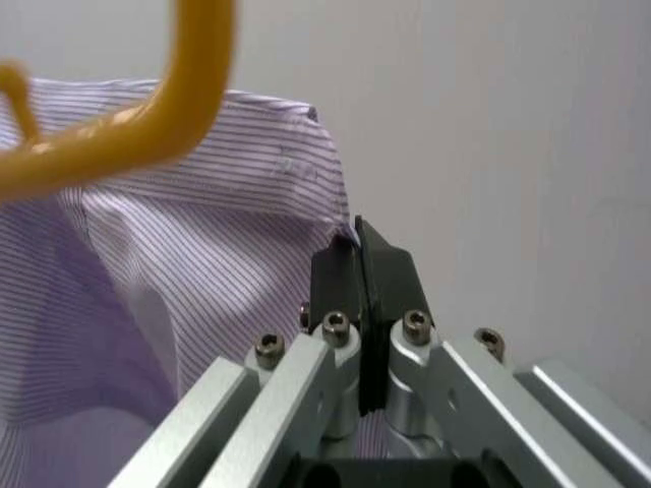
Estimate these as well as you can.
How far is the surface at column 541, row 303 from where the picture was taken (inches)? 17.3 in
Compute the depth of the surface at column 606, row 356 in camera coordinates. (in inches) 16.5 in
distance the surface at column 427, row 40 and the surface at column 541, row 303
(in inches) 12.2 in
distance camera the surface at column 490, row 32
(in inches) 16.9 in
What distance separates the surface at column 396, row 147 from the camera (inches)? 18.9 in
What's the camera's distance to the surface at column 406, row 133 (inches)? 18.7 in
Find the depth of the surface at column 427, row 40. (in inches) 17.9 in
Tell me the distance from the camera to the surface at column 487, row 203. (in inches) 17.8 in
